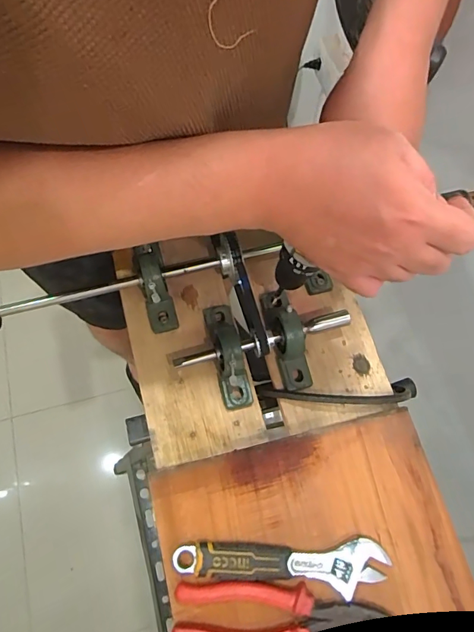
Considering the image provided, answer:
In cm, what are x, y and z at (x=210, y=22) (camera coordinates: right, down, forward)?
(-1.3, -14.5, 21.3)

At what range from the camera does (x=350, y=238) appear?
28.3 centimetres

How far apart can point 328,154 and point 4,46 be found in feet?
0.568

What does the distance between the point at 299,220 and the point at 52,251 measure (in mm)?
158

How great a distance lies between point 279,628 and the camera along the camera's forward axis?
38.9cm

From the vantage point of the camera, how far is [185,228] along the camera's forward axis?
28.0 cm

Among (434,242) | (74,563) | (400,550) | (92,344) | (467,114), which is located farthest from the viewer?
(92,344)

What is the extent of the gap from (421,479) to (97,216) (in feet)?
1.335

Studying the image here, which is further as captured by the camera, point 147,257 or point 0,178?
point 147,257

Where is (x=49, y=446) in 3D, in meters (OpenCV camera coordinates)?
(-0.525, 0.365, 1.206)

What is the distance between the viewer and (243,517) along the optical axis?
43.1 cm

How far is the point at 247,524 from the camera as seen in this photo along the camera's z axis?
42.8 cm

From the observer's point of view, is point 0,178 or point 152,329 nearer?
point 0,178

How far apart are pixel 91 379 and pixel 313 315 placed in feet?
3.073

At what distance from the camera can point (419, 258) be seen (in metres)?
0.293

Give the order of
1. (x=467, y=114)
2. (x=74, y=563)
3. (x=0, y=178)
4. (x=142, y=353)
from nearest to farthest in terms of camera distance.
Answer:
(x=0, y=178) < (x=142, y=353) < (x=467, y=114) < (x=74, y=563)

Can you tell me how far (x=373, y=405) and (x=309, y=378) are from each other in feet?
0.270

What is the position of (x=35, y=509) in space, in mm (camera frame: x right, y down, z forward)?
(-536, 517, 1147)

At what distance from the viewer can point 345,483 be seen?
1.462ft

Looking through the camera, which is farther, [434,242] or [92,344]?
[92,344]

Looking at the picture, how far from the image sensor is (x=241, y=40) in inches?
9.35

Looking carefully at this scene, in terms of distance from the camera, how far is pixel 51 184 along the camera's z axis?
0.257 metres

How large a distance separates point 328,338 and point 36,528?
3.358 feet
